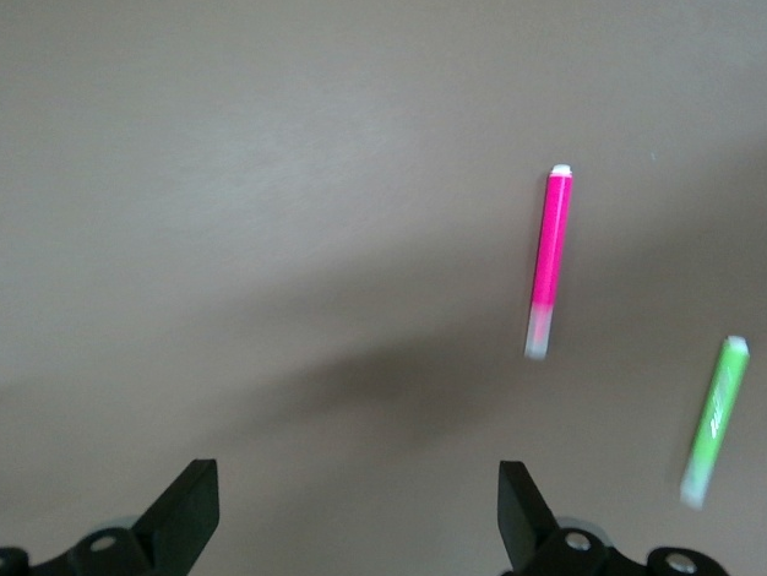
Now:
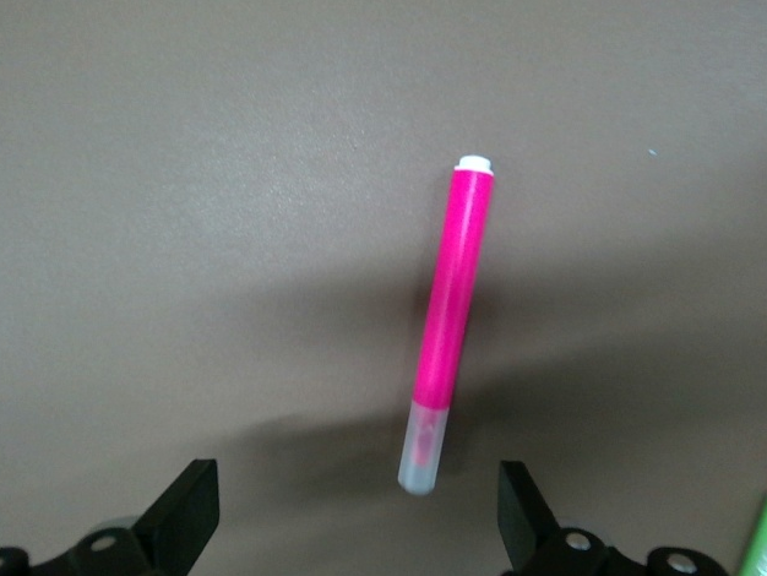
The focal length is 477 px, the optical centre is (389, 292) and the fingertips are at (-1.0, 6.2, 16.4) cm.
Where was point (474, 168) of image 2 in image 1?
[563, 174]
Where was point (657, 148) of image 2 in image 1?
[657, 152]
